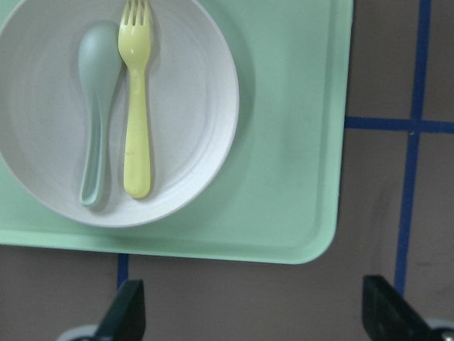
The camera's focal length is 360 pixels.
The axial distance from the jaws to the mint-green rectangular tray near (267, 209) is 0.15 m.
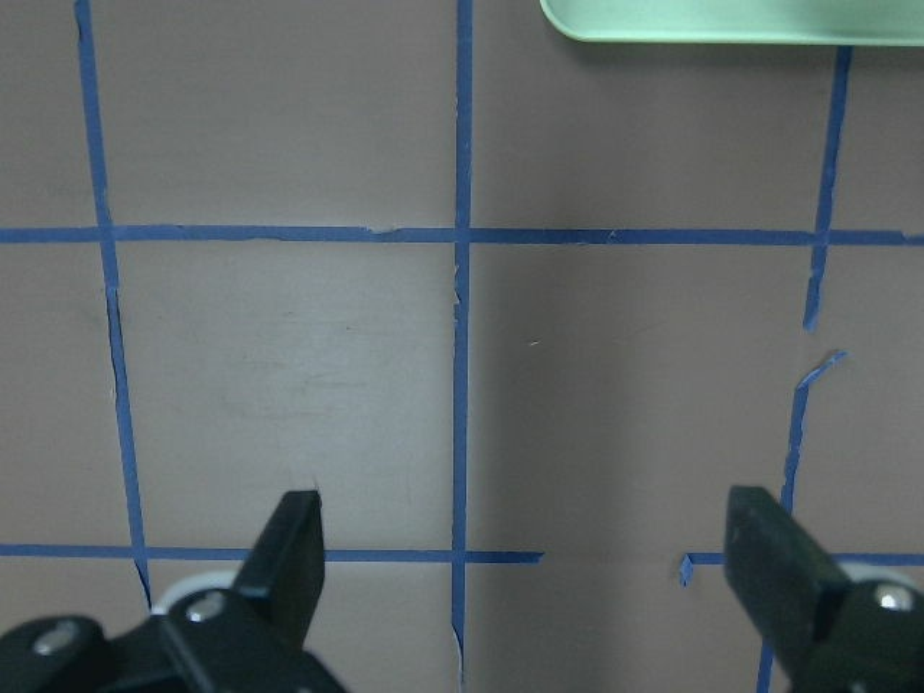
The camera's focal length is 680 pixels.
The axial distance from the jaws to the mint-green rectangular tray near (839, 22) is 0.30 m.
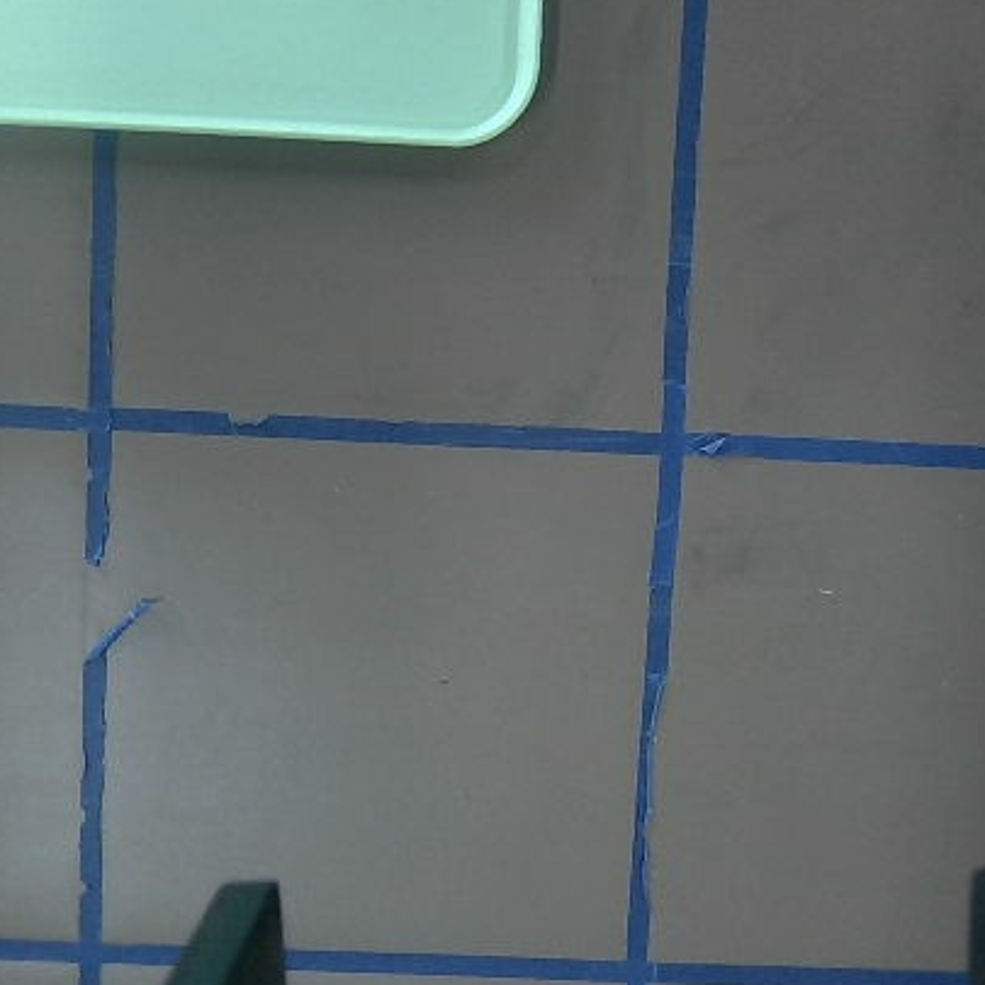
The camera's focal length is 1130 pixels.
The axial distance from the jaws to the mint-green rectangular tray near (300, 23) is 0.32 m.
